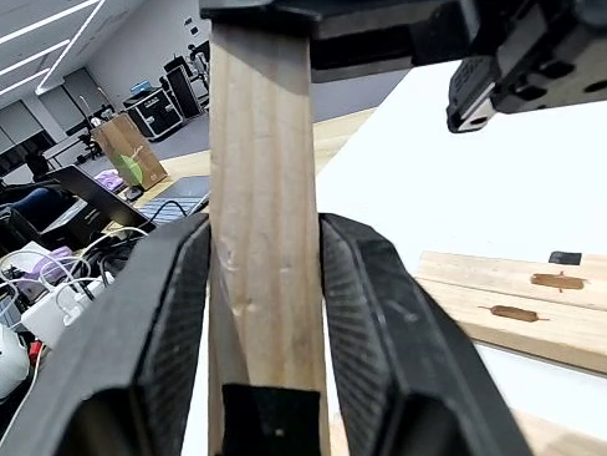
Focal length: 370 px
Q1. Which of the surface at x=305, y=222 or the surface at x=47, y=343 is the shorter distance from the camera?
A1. surface at x=305, y=222

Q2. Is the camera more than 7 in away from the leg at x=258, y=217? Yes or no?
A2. No.

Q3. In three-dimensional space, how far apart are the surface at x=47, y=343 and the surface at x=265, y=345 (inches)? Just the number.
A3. 24

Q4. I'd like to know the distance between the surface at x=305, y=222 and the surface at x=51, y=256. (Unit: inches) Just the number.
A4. 44

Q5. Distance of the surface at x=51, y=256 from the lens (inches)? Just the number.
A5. 38

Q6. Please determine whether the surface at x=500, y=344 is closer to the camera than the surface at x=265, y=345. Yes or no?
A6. No.

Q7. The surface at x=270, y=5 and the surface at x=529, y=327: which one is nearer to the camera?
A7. surface at x=270, y=5

